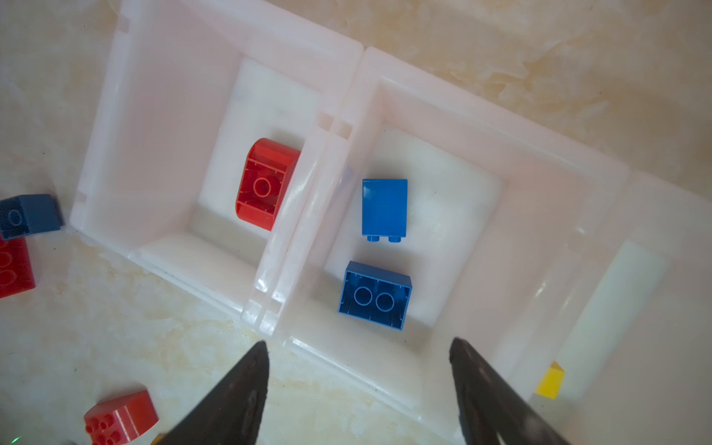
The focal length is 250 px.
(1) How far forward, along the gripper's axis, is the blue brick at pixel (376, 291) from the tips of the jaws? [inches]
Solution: 3.0 inches.
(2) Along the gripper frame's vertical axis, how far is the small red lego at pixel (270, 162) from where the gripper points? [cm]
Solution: Up 3.7 centimetres.
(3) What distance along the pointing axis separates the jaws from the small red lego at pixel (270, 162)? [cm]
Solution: 11.5 centimetres.
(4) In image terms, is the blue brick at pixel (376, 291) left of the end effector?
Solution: No.
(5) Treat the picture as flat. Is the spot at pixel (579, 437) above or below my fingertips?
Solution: Below.
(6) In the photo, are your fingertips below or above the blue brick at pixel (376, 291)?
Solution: Below.
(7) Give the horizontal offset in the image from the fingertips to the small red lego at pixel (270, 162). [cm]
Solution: Left 6.1 centimetres.
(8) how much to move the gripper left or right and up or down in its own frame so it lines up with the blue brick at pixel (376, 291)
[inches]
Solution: Right 0.6 inches, then down 1.6 inches.
